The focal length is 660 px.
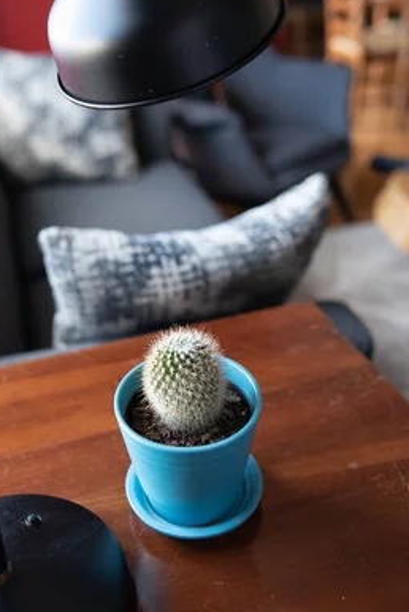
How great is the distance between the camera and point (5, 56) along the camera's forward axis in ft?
7.10

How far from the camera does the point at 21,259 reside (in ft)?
6.04

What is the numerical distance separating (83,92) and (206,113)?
184 centimetres

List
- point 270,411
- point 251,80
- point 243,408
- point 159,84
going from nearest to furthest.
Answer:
point 159,84
point 243,408
point 270,411
point 251,80

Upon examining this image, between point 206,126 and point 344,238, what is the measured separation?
77 cm

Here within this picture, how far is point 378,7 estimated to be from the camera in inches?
168

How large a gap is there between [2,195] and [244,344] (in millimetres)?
1327

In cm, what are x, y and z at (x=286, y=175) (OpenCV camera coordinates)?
(30, -49, 246)

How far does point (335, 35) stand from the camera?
3817 mm

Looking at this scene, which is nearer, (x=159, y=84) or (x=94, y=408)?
(x=159, y=84)

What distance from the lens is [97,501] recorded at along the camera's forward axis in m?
0.82

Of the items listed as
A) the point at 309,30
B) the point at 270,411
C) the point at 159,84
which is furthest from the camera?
the point at 309,30

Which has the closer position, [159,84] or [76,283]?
[159,84]

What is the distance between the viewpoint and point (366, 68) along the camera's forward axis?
13.5 ft

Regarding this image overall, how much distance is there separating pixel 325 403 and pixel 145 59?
0.61 meters

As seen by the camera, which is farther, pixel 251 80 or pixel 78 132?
pixel 251 80

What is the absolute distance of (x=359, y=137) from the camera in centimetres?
377

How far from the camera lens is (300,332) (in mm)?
1118

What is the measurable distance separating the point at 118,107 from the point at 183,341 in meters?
0.28

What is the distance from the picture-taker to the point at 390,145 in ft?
12.0

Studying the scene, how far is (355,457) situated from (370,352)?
1.24ft

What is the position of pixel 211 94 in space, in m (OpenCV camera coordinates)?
(0.03, -0.87, 2.67)

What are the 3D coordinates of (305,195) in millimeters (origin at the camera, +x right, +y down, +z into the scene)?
(179, -197, 1182)
